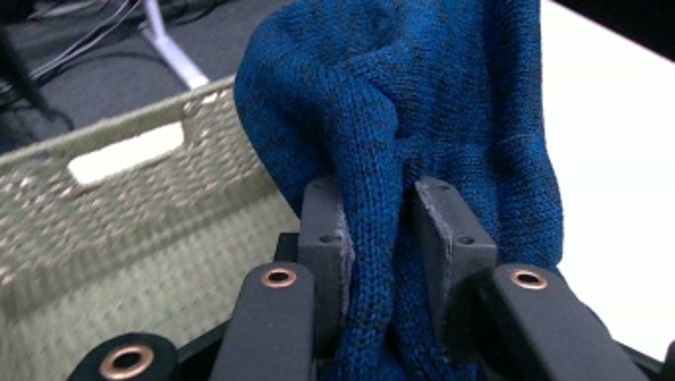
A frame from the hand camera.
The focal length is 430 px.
nearer to lens (the spot at pixel (595, 229) / the spot at pixel (474, 334)): the spot at pixel (474, 334)
viewer distance to the woven basket at (70, 222): 326 mm
range to the spot at pixel (283, 378): 51 mm
